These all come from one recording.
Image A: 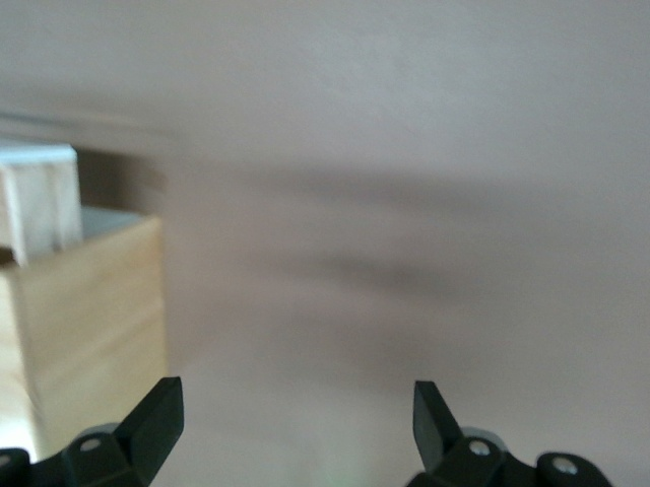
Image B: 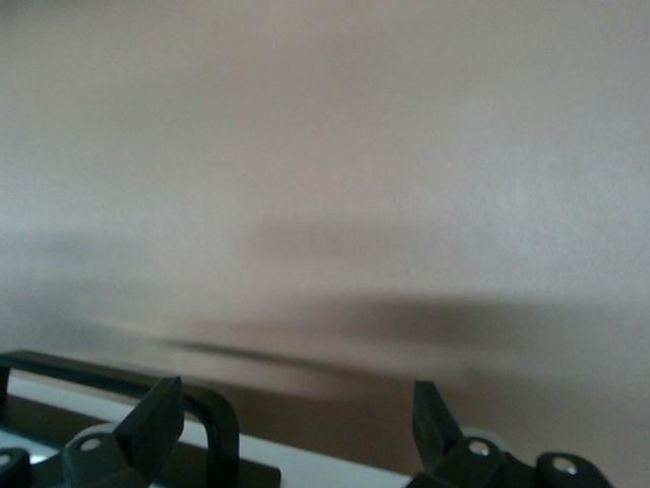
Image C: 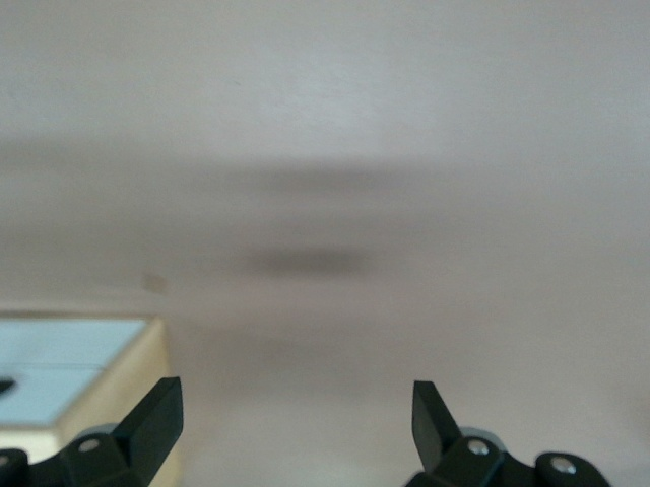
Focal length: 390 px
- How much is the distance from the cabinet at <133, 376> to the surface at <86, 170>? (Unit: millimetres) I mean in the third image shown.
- about 241 mm
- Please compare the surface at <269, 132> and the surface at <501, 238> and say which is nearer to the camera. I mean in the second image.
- the surface at <501, 238>
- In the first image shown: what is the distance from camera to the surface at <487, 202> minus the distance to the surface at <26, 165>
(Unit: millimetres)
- about 86 mm
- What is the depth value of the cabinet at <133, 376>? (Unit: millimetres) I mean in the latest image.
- about 430 mm
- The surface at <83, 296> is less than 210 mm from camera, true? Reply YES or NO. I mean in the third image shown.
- NO
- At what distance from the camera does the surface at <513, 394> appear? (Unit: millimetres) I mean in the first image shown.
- about 484 mm
